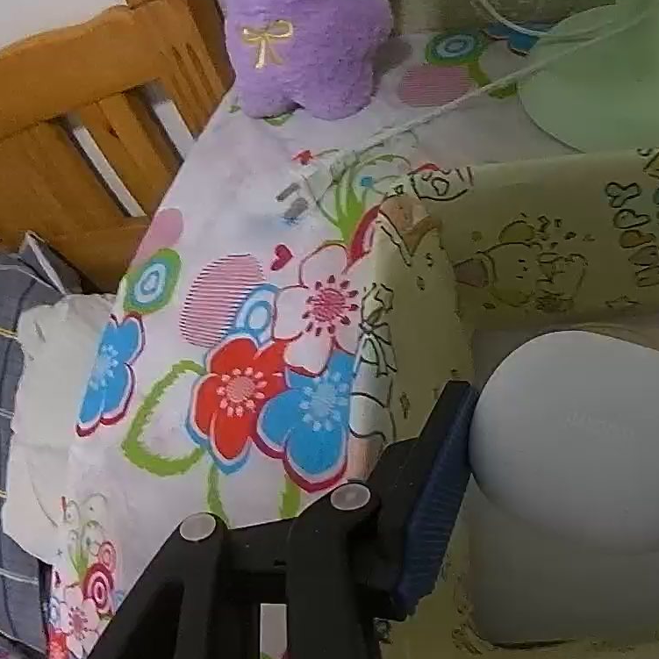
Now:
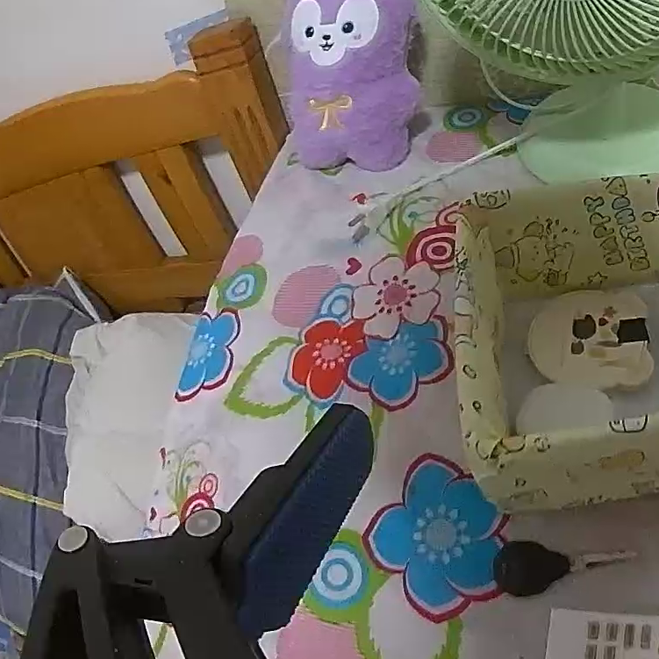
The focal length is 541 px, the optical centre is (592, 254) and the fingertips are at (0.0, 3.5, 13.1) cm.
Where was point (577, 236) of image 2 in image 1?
[592, 244]
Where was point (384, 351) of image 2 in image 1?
[308, 393]
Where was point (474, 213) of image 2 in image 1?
[409, 211]
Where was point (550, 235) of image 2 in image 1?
[546, 242]
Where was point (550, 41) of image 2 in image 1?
out of view
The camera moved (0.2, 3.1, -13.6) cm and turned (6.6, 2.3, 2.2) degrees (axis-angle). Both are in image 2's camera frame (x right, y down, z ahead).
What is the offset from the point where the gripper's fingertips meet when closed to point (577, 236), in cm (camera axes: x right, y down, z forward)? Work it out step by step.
In image 1: (592, 244)
Lens distortion: small
Without the rotation = (592, 244) rotated by (-6.6, -2.3, -2.2) degrees = (571, 307)
Shift in y = 307 - 236 = 71 px
Pixels from centre = 307 - 254 = 53 px
Depth = (focal length × move down - pixels from centre × move ahead) / shift = (541 × 3.1 - 53 × (-13.6)) / 71 = (1677.1 - (-720.8)) / 71 = 2397.9 / 71 = 33.8 cm
Right of the camera = (x - centre x) × depth / focal length = (577 - 592) × 33.8 / 541 = -0.9 cm
Down from the camera = (y - centre y) × depth / focal length = (236 - 254) × 33.8 / 541 = -1.1 cm
From the fingertips = (right, down, depth) - fingertips = (-0.9, -1.1, 33.8) - (0.0, 3.5, 13.1) = (-0.9, -4.6, 20.7) cm
Between the fingers? no
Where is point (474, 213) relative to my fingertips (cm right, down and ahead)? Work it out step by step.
In image 1: (409, 211)
Lens distortion: small
Without the rotation = (409, 211) rotated by (-6.6, -2.3, -2.2) degrees = (384, 281)
Shift in x = 384 - 474 = -90 px
Pixels from centre = 384 - 592 = -208 px
Depth = (focal length × move right - pixels from centre × move ahead) / shift = (541 × 0.2 - (-208) × (-13.6)) / (-90) = (108.2 - 2828.8) / (-90) = -2720.6 / (-90) = 30.2 cm
Right of the camera = (x - centre x) × depth / focal length = (474 - 592) × 30.2 / 541 = -6.6 cm
Down from the camera = (y - centre y) × depth / focal length = (213 - 254) × 30.2 / 541 = -2.3 cm
From the fingertips = (right, down, depth) - fingertips = (-6.6, -2.3, 30.2) - (0.0, 3.5, 13.1) = (-6.6, -5.8, 17.1) cm
Between the fingers? no
